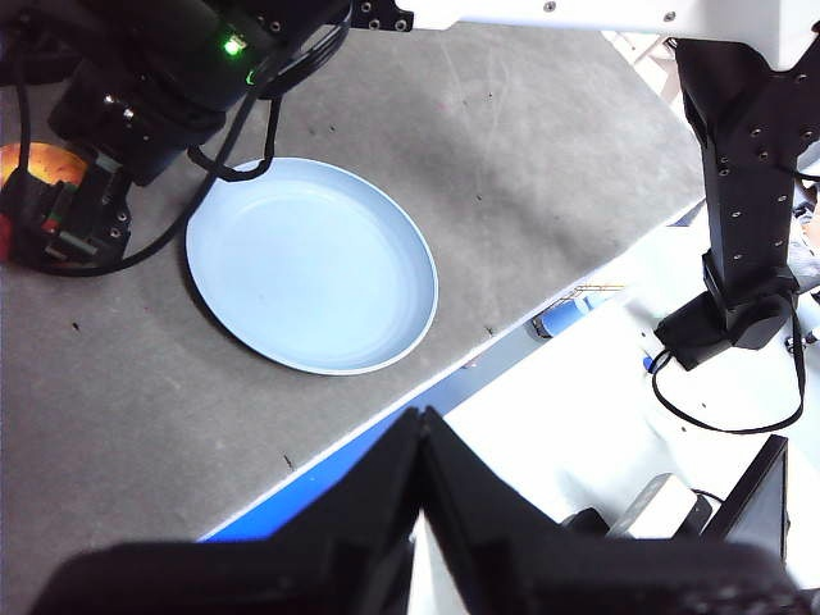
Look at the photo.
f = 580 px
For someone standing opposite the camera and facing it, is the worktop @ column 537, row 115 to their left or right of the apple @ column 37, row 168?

Left.

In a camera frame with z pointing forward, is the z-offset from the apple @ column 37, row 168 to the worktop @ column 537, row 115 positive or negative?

Positive.

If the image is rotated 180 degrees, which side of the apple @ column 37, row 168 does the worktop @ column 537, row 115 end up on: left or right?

Left.

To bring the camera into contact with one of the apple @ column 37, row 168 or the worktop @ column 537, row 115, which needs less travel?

The apple.

